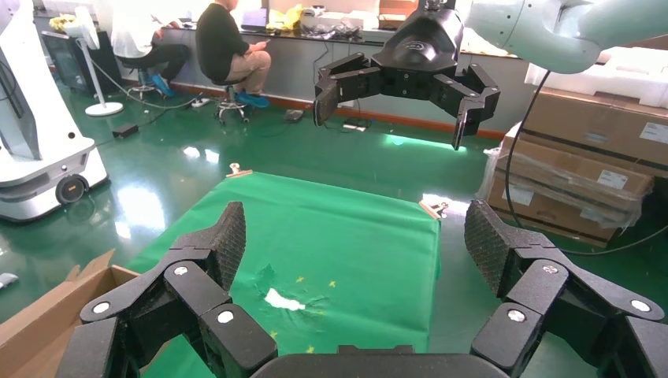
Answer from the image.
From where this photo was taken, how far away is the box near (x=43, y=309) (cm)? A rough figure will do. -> Around 53cm.
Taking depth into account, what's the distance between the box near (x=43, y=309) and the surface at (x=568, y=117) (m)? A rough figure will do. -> roughly 2.06m
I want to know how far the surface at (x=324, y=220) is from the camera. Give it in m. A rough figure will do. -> The camera is 0.82m from the surface at (x=324, y=220).
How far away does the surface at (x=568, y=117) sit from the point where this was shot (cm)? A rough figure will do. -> The camera is 168cm from the surface at (x=568, y=117).
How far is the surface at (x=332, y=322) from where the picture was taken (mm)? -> That's 591mm.
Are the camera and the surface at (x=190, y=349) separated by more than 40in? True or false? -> false
